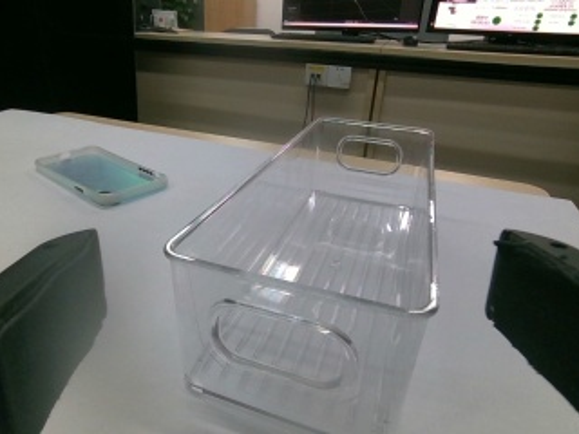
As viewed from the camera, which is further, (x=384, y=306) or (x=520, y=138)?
(x=520, y=138)

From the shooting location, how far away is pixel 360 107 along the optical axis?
5.030ft

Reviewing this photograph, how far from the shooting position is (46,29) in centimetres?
131.2

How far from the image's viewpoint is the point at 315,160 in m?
0.364

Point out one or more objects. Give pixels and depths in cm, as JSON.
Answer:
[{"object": "case", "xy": [102, 174], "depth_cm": 39.6}]

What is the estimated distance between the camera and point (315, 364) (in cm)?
15.9

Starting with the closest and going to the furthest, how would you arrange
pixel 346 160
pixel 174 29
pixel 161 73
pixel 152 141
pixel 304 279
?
pixel 304 279
pixel 346 160
pixel 152 141
pixel 161 73
pixel 174 29

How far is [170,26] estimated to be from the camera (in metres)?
2.022

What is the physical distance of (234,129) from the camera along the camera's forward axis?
169.0 cm

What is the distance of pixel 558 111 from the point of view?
4.492 feet

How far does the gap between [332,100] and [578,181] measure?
0.913 meters

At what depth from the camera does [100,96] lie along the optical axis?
1.388m

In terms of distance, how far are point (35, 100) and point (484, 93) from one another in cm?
154.8

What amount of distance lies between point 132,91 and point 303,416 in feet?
4.700

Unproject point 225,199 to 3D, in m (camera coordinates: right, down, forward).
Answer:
(-0.031, -0.008, 0.190)

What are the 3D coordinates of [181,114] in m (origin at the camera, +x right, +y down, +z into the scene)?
(-0.483, -0.458, 1.727)

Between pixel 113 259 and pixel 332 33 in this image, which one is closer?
pixel 113 259

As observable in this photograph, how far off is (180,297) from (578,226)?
0.359 meters
